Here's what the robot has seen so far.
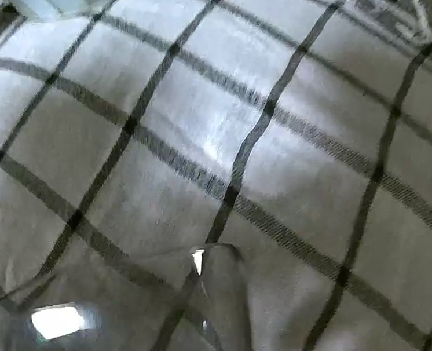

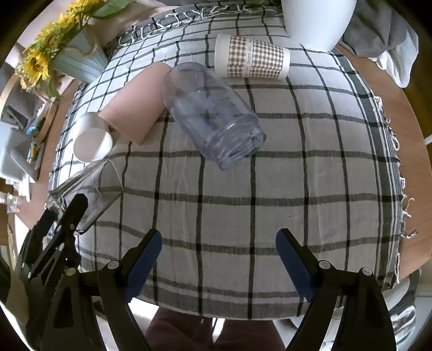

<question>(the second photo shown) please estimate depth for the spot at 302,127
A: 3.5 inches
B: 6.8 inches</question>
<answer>B</answer>
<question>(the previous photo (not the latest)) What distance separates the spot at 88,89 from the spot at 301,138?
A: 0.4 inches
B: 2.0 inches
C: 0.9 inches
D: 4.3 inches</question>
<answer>D</answer>
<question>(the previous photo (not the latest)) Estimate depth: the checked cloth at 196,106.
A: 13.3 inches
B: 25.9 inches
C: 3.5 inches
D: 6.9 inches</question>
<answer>D</answer>
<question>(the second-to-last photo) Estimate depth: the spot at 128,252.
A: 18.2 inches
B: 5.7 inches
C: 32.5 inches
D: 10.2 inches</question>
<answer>B</answer>
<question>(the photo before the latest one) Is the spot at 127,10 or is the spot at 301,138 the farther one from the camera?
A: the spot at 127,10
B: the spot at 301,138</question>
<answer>A</answer>
